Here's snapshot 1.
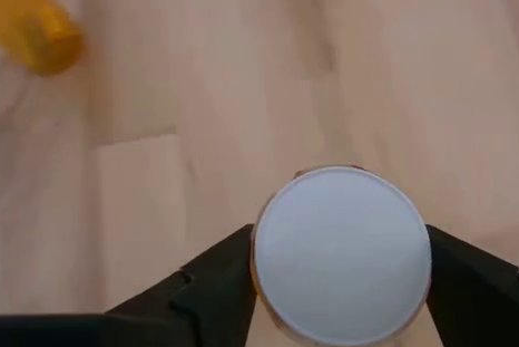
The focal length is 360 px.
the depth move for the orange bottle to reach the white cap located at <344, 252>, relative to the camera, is closer
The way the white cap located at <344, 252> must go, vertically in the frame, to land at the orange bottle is up.
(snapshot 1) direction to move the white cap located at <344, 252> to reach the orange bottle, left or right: left
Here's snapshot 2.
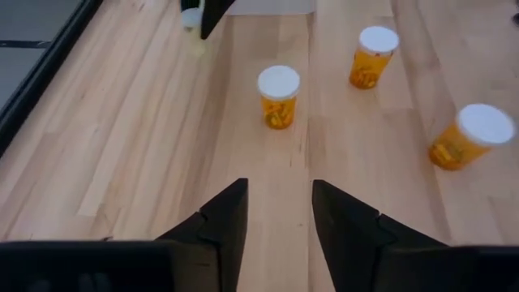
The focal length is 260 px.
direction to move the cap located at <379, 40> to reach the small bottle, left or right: left
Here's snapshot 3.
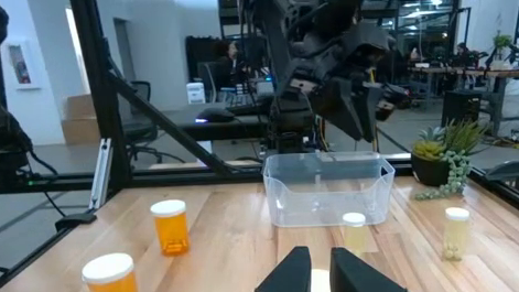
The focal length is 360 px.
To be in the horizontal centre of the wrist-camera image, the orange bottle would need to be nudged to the right.
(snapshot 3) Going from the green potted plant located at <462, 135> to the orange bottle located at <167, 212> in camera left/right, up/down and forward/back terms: 0.47 m left, 0.13 m down and 0.19 m back.
